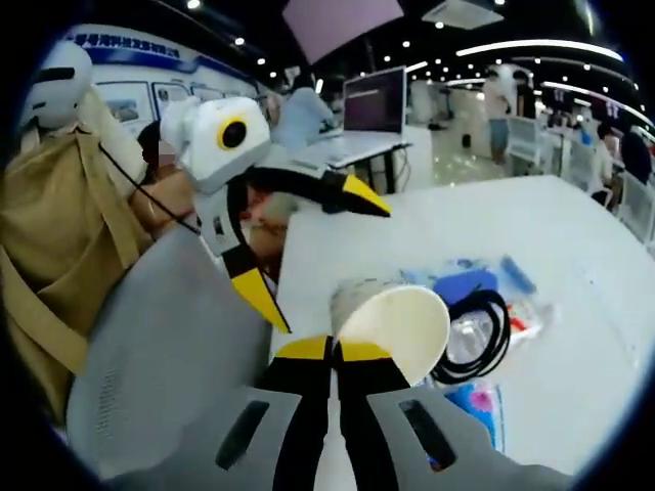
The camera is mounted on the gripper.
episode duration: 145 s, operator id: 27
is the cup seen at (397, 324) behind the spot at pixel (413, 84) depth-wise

No.

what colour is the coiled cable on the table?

black

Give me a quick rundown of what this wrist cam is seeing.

Fisheye view of a busy indoor space with desks, chairs and people in the background. The camera's gripper is at the bottom edge, next to a table holding a cup on its side and a pile of small items. A second gripper reaches in from the left, near a chair with a bag on it.

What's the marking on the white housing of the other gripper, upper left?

a yellow ring around a dark center

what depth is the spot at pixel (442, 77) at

Around 354.6 centimetres.

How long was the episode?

145 s

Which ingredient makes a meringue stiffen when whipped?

egg whites

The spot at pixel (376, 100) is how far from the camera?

Around 59.4 centimetres.

